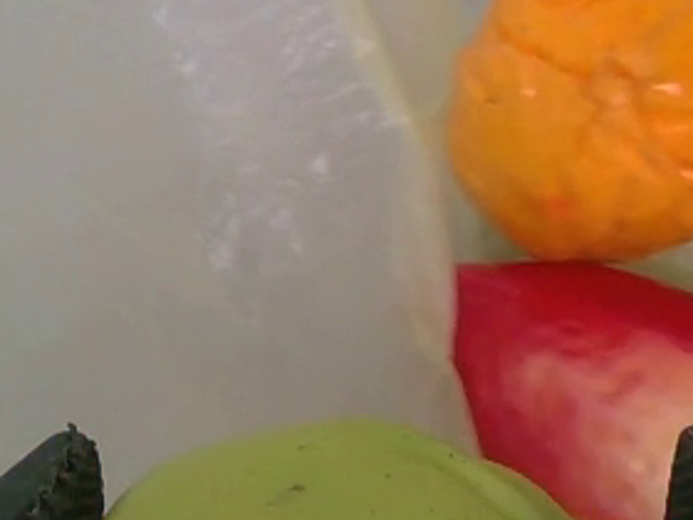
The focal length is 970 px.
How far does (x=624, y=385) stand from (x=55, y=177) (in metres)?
0.150

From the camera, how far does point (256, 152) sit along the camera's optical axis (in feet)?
0.777

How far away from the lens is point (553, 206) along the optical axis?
0.154 m

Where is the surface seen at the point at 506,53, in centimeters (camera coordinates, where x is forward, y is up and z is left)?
(15.1, 3.3, -2.5)

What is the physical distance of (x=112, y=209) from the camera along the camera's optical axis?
23.2cm

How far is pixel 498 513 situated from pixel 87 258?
16.3 centimetres

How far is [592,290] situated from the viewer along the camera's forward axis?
0.520ft

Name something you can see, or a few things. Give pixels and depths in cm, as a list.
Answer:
- orange fruit [684, 85]: 14.4 cm
- red-and-white fruit [610, 382]: 14.6 cm

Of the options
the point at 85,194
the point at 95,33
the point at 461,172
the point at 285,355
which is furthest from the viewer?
the point at 95,33

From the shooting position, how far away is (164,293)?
222 millimetres

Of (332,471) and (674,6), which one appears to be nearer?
(332,471)

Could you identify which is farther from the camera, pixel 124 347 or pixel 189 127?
pixel 189 127

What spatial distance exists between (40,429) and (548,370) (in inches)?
4.49

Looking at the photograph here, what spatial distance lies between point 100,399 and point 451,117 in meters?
0.100

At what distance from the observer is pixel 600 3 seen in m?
0.145

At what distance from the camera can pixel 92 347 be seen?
21.7cm

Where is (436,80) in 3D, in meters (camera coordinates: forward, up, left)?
(0.243, 0.046, -0.023)

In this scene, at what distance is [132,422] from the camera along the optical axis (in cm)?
20.9
